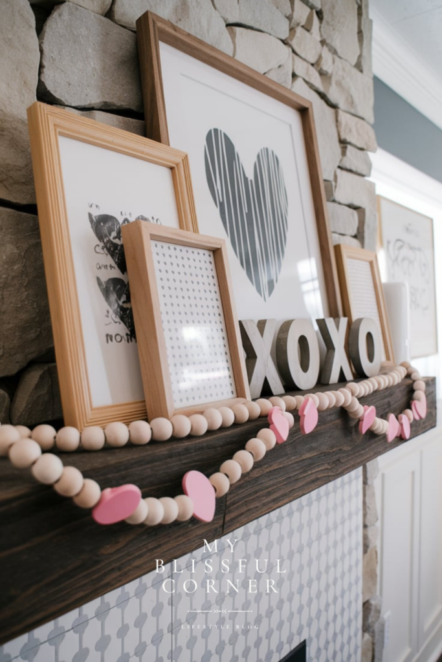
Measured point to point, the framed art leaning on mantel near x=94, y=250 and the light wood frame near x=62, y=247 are 5 centimetres apart.
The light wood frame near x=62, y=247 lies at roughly 77 centimetres from the camera.
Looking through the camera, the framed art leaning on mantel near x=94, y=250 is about 81 centimetres away.
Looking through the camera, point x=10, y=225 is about 83 centimetres away.
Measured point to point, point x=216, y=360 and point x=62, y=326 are 22 centimetres apart.
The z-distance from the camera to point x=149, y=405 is 80 centimetres.
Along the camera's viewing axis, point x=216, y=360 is 88 centimetres out.
